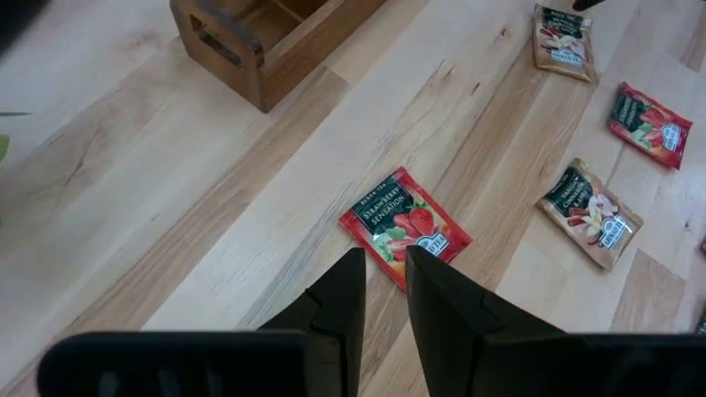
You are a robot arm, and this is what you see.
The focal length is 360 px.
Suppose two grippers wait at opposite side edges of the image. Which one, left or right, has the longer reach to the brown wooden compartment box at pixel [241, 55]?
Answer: right
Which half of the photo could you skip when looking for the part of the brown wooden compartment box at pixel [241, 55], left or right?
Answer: right
